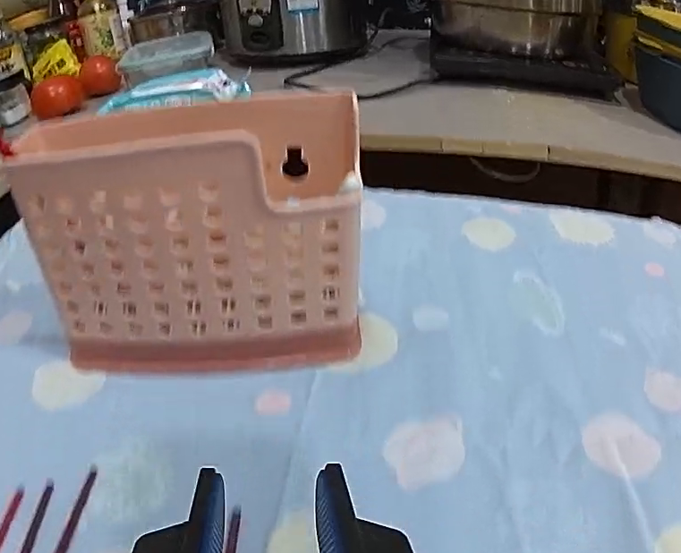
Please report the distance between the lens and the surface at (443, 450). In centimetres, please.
About 26.8 centimetres.
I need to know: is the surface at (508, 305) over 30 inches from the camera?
No.
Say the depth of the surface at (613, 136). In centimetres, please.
About 58.8 centimetres.
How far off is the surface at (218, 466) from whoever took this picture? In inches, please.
About 10.3 inches.
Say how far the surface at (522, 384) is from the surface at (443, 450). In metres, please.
About 0.070 metres.
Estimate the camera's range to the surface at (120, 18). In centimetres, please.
About 96.3 centimetres.
